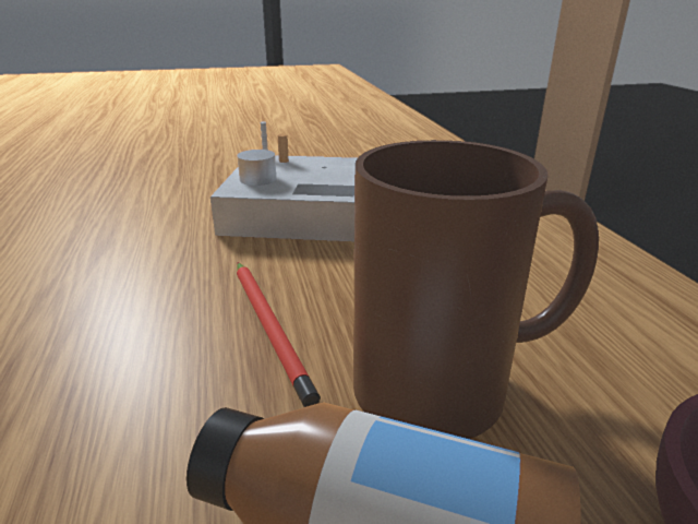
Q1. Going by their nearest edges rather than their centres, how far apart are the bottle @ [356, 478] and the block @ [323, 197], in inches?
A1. 7.9

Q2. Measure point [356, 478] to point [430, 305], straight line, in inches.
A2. 2.6

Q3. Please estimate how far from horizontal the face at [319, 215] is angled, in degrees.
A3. 90

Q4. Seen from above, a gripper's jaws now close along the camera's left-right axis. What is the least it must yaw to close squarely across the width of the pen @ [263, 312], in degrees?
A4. 24

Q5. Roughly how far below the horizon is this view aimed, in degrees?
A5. 28

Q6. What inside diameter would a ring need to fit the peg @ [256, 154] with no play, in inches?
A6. 1.1

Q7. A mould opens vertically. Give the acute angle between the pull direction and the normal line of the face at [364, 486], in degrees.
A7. 31

